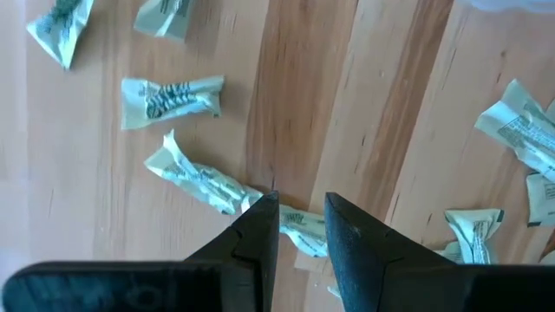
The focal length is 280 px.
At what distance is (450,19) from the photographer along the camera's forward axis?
0.14m

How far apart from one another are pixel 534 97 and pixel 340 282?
13.6 centimetres

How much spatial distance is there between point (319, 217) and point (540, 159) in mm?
115

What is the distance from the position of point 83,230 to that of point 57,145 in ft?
0.19

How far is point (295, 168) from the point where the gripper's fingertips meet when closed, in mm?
51

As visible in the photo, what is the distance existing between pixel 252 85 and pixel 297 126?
33 millimetres

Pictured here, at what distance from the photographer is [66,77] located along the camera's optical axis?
0.16 meters

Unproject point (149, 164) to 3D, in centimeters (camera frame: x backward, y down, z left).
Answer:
(-16.3, 0.3, 7.6)

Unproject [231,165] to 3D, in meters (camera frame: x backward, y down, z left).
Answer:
(-0.162, 0.004, 0.027)

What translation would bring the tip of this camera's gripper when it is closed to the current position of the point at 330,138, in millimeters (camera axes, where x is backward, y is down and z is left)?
(-44, -30, -18)

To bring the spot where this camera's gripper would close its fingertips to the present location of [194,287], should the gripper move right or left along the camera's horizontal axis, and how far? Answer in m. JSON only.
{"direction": "left", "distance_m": 0.021}

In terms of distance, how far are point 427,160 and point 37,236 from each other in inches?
9.82

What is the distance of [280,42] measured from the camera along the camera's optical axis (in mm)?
145

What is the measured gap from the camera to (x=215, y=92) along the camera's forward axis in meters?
0.15

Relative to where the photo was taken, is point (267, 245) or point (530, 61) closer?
point (267, 245)

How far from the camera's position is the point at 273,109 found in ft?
0.50

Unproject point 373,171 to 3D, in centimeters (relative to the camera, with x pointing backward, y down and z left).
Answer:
(-15.5, 0.7, -5.2)

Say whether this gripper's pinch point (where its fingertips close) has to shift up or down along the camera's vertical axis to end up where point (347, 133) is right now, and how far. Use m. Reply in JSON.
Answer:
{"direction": "up", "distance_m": 0.033}

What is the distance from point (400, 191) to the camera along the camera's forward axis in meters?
0.16

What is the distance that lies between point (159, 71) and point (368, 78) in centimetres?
11.2

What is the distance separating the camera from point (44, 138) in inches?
6.70

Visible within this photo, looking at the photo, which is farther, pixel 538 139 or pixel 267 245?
pixel 538 139

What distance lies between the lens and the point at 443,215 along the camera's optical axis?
156mm

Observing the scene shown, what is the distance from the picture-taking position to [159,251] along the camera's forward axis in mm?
179

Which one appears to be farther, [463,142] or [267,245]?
[463,142]
